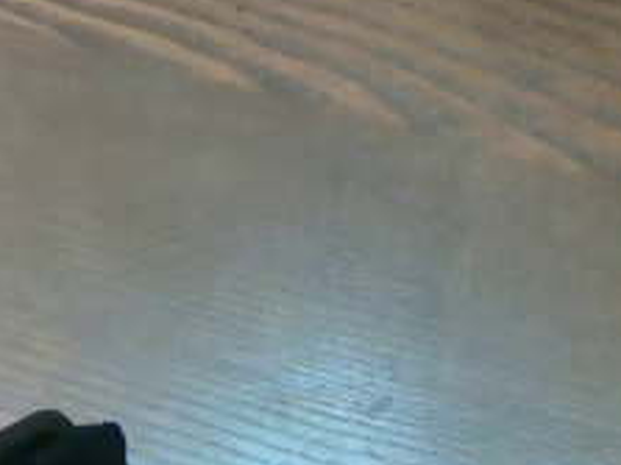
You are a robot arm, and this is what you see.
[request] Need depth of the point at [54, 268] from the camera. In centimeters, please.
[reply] 38.4cm
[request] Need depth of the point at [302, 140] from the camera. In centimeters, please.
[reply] 36.6cm
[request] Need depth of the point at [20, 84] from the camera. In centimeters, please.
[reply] 38.4cm
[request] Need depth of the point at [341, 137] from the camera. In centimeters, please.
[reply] 36.3cm
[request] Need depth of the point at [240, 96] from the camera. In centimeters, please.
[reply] 36.9cm
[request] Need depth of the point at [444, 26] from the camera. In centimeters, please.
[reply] 35.5cm
